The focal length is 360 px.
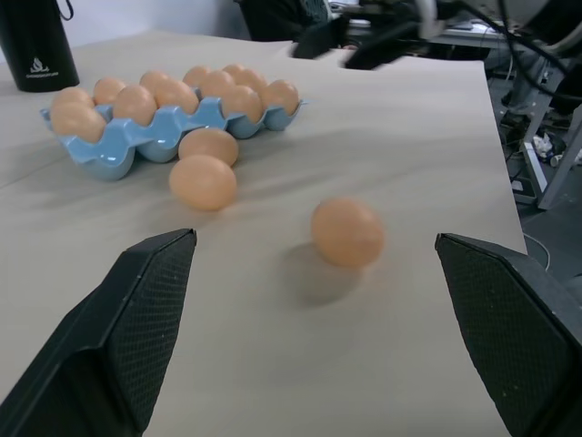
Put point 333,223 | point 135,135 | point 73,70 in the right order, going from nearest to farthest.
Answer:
point 333,223
point 135,135
point 73,70

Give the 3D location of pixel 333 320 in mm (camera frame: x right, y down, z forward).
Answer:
(22, 52, 184)

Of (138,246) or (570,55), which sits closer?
(138,246)

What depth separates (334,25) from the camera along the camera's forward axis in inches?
12.82

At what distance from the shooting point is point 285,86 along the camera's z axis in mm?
370

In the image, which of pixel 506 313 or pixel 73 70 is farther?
pixel 73 70

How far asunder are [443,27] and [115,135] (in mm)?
284

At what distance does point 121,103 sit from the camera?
12.15 inches

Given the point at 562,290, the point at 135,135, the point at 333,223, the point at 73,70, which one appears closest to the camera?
the point at 562,290

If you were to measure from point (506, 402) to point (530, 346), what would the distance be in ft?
0.048

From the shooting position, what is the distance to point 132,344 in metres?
0.064

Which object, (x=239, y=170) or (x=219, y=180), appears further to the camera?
(x=239, y=170)

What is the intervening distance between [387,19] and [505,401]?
30.7 centimetres

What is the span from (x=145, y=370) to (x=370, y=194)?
0.801 ft

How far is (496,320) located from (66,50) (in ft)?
1.956

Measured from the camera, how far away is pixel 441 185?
30.5 centimetres

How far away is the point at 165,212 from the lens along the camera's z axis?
260 mm

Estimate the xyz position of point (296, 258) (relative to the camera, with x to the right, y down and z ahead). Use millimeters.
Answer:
(4, 24, 223)

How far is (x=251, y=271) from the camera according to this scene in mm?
212

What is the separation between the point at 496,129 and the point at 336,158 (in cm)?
21.8

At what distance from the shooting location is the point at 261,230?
9.64 inches

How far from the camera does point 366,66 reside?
1.031 feet

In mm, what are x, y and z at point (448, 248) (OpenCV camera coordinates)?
(43, 8, 98)
